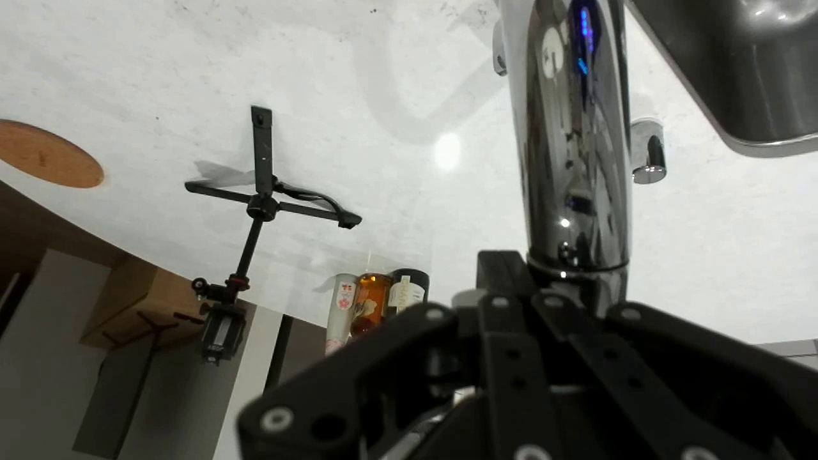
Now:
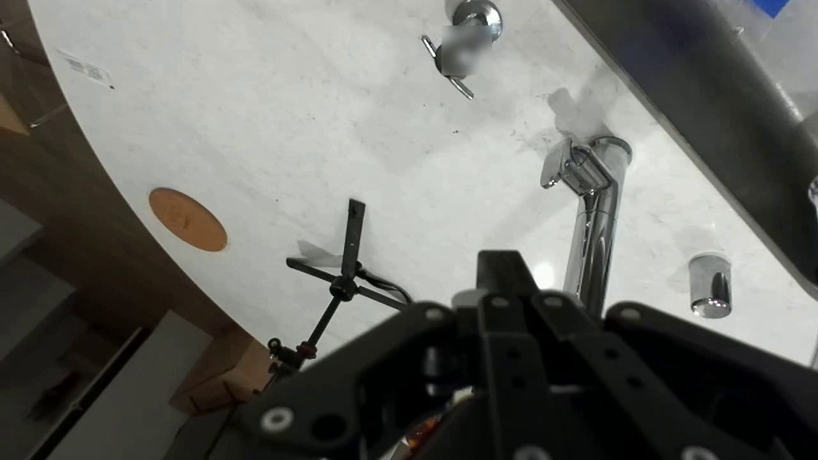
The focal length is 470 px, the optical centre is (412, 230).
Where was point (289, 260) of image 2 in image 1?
[188, 185]
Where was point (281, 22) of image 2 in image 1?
out of view
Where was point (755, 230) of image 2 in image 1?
[689, 90]
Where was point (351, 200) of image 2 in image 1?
[254, 108]
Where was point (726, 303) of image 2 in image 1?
[661, 167]
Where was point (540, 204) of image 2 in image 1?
[475, 88]
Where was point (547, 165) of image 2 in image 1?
[493, 47]
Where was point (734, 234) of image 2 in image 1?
[670, 96]
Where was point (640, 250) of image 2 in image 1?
hidden
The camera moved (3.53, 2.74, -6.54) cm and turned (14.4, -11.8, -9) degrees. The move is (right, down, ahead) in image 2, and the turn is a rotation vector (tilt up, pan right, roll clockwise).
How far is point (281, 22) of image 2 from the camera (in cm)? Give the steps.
In image 1: out of view, so can't triangulate
Estimated depth ≈ 54.4 cm
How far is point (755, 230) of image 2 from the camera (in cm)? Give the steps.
In image 1: (689, 90)
Lens distortion: small
Without the rotation = (689, 90) rotated by (-14.4, 11.8, 9) degrees = (839, 258)
Shift in x = 839 - 755 = 84 px
Pixels from centre = 839 - 412 = 427 px
Depth = (focal length × move right - pixels from centre × move ahead) / shift = (470 × 3.53 - 427 × (-6.54)) / 84 = (1659.1 - (-2792.58)) / 84 = 4451.68 / 84 = 53.0 cm
